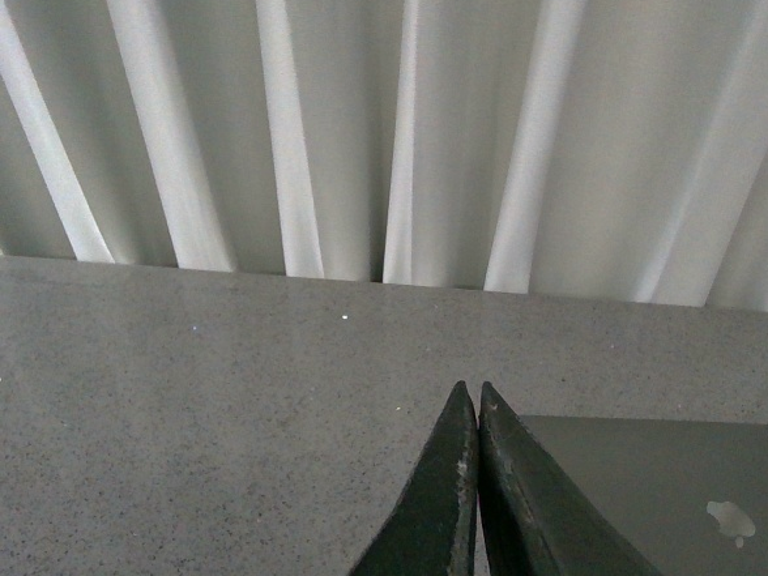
What planar nudge makes the fingers point straight at the laptop?
Move 0.23 m right and 0.28 m down to align with the laptop.
Robot self-check: advance 0.085 m in gripper direction; still short of the laptop?
yes
